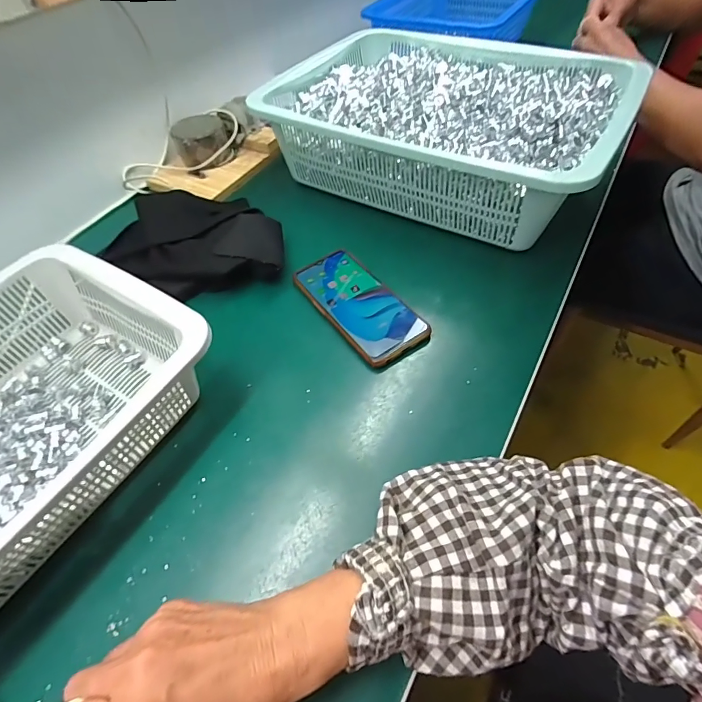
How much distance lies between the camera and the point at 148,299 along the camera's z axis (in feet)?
1.191

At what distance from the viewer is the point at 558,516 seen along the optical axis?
25.8 cm

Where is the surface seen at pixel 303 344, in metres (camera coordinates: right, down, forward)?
(-0.050, -0.007, 0.432)

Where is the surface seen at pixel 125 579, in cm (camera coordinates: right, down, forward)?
(-16.8, 17.0, 31.0)

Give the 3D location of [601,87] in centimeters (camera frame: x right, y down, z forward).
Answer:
(31.4, -33.0, 52.0)

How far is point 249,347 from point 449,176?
0.925 ft

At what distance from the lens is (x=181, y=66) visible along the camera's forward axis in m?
1.214

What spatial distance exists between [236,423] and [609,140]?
478 mm

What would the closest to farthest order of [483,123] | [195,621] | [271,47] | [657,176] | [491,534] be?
[195,621], [491,534], [483,123], [657,176], [271,47]

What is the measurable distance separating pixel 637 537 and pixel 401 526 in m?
0.133

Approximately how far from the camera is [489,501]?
0.284 m

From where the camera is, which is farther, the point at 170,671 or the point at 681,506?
the point at 681,506

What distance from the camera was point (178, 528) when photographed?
0.329 metres

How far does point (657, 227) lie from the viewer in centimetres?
89.2

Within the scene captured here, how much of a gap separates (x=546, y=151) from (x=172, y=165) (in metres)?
0.540

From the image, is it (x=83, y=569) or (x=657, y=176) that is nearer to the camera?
(x=83, y=569)

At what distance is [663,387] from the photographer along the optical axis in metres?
1.331

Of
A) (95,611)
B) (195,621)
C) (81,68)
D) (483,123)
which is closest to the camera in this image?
(195,621)

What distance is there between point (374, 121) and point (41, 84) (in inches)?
19.81

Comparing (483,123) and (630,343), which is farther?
(630,343)

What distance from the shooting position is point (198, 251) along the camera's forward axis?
0.483m

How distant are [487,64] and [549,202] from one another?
0.304 metres

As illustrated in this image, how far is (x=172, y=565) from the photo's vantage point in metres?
0.314
